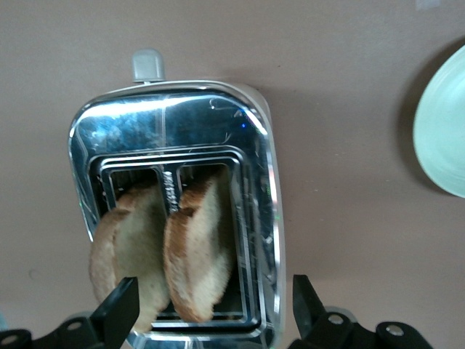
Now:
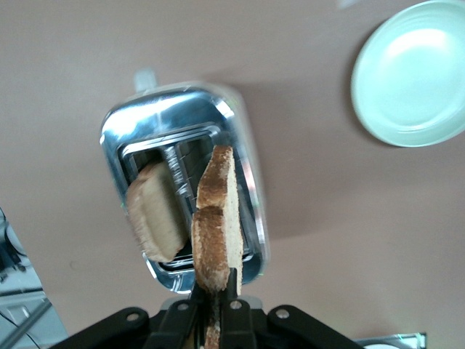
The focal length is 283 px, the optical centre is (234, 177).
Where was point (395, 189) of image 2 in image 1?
[437, 244]
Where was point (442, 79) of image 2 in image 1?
out of view
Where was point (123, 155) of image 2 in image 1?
[100, 169]
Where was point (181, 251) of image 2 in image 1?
[165, 310]
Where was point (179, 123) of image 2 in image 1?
[187, 139]
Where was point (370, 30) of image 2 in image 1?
[449, 43]
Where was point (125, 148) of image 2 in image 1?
[103, 161]
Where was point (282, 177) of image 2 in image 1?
[303, 210]
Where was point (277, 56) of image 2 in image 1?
[322, 60]
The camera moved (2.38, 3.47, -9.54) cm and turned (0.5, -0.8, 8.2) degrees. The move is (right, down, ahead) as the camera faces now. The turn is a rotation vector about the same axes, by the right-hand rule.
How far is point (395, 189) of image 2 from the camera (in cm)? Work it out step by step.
Same point in image 1: (437, 244)
Lens distortion: small
With the camera's turn undone = (437, 244) rotated by (-0.5, 0.8, -8.2) degrees = (451, 217)
Disparity in x = 451 - 395 = 56 px
Pixels from centre = 451 - 234 = 217 px
Depth = (focal length × move right - pixels from centre × move ahead) / disparity = (283 × 2.38 - 217 × (-9.54)) / 56 = (673.54 - (-2070.18)) / 56 = 2743.72 / 56 = 49.0 cm
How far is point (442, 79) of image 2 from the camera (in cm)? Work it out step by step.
Same point in image 1: out of view, so can't triangulate
Depth by eye ≈ 41.4 cm
